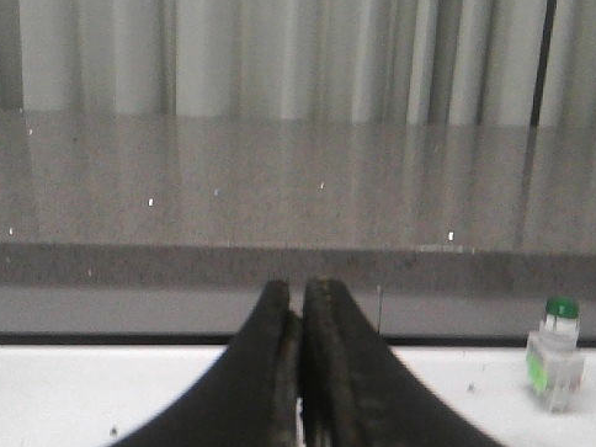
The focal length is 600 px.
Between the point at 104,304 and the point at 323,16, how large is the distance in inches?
29.15

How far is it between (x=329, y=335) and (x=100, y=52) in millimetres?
1101

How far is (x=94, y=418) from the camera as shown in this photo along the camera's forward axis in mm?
452

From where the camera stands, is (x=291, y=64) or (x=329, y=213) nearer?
(x=329, y=213)

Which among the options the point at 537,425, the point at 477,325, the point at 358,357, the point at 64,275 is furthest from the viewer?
the point at 477,325

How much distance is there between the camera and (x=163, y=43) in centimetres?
109.3

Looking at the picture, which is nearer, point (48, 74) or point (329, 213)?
point (329, 213)

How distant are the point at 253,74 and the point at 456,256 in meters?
0.707

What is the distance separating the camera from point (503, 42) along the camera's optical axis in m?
1.106

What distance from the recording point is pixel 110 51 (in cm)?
107.8

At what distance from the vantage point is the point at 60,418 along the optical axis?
0.452 metres

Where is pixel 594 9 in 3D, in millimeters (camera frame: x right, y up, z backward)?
(544, 394, -1088)

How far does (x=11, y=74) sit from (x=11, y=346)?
0.721 m

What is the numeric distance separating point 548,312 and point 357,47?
726 millimetres

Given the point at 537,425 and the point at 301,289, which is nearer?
the point at 537,425

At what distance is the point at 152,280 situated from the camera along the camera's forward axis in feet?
1.752

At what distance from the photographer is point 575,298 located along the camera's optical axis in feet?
1.792

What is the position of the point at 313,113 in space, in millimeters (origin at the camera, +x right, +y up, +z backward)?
(29, 209, -1142)

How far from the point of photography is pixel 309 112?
1.134 meters

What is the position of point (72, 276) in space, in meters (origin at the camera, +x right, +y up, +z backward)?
(-0.194, -0.045, -0.530)

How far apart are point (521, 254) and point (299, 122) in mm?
638

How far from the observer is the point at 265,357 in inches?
3.43

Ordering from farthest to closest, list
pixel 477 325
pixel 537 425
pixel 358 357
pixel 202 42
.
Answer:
pixel 202 42
pixel 477 325
pixel 537 425
pixel 358 357
